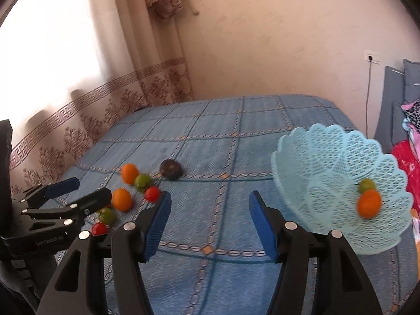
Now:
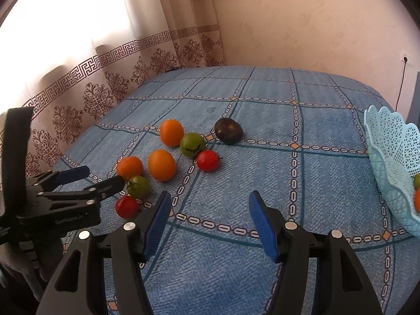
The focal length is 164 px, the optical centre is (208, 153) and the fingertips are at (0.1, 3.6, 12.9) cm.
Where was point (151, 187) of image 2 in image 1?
[116, 216]
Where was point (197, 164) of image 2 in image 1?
[146, 197]
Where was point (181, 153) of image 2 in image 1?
[137, 189]
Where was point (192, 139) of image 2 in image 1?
[141, 179]
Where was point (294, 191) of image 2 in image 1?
[216, 214]
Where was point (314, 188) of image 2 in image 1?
[235, 210]
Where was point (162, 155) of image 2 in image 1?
[121, 192]
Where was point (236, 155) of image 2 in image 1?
[176, 189]
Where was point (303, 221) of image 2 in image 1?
[222, 237]
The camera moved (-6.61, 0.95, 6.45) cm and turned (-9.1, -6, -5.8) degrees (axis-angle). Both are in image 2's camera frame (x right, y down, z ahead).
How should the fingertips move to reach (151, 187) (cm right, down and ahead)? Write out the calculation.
Match in image 1: (116, 216)
Lens distortion: too large to triangulate
Depth by eye ≈ 20.0 cm
Right of the camera ≈ -7.4 cm
Down from the camera ≈ 4.3 cm
Offset = (right, down, depth) − fingertips = (-7.4, 4.3, 20.0) − (0.1, 3.6, 12.9) = (-7.5, 0.7, 7.1) cm
Would the fingertips close on that exact spot? no
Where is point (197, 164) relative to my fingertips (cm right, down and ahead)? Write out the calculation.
Match in image 1: (146, 197)
Lens distortion: too large to triangulate
Depth by eye ≈ 20.0 cm
Right of the camera = (x − centre x) × depth ÷ focal length = (197 − 208) × 20.0 ÷ 164 = -1.3 cm
Down from the camera = (y − centre y) × depth ÷ focal length = (164 − 153) × 20.0 ÷ 164 = 1.3 cm
Offset = (right, down, depth) − fingertips = (-1.3, 1.3, 20.0) − (0.1, 3.6, 12.9) = (-1.4, -2.3, 7.1) cm
Would the fingertips close on that exact spot? no
